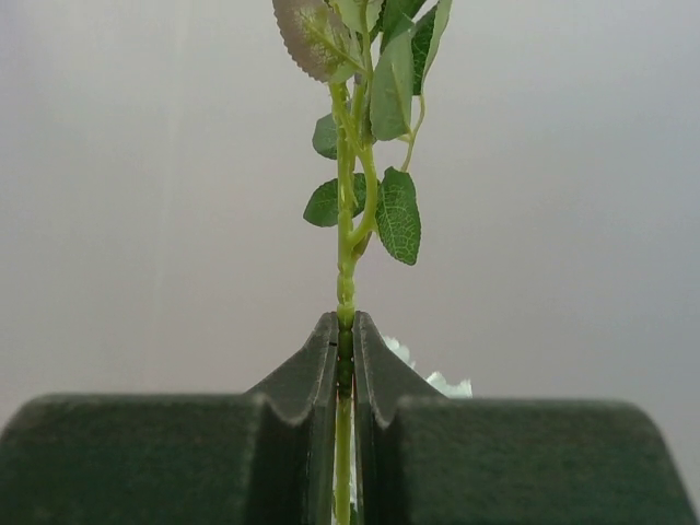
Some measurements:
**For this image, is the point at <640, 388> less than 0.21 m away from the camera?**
No

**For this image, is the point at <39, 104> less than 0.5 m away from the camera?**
No

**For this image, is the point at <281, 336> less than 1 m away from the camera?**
Yes

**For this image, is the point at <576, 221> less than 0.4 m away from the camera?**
No

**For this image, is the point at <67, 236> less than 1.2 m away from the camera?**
Yes

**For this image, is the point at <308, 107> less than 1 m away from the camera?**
Yes

